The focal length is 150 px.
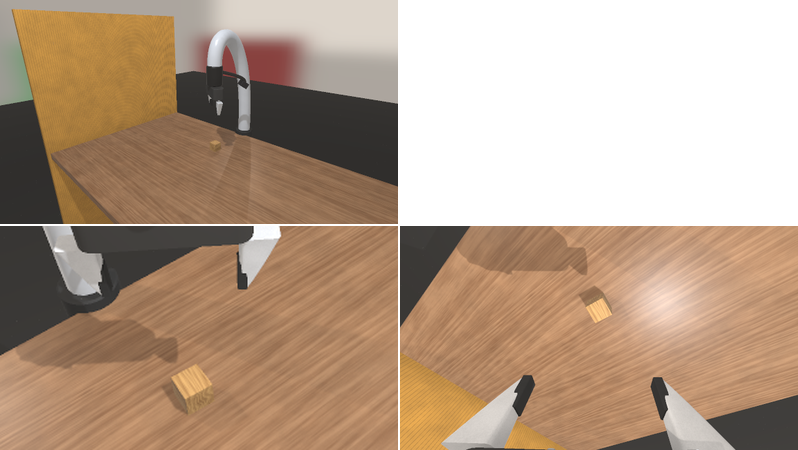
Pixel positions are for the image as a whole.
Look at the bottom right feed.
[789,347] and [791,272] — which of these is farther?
[789,347]

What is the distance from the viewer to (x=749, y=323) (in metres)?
0.303

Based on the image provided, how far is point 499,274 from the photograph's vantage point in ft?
0.902

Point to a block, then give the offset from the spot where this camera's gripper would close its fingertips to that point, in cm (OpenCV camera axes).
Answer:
(599,307), offset (0.7, -9.3, 12.2)

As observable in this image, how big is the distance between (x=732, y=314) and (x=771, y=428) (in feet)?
8.315

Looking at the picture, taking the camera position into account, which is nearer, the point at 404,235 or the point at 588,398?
the point at 588,398

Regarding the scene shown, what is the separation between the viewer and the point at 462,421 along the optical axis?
0.432m

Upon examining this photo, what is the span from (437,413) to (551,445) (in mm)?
399

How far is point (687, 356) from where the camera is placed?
353mm

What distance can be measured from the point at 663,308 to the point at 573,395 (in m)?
0.345

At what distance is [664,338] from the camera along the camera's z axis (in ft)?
1.085

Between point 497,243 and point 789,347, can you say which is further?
point 789,347

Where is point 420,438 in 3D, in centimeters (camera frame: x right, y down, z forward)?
(-42.5, 23.7, 35.6)

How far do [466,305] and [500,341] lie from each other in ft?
0.319

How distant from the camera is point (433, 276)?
99.8 cm

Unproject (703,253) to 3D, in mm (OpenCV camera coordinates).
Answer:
(169, -136, 242)

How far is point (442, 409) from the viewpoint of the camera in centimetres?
41.0

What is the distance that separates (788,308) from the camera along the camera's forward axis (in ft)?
0.929
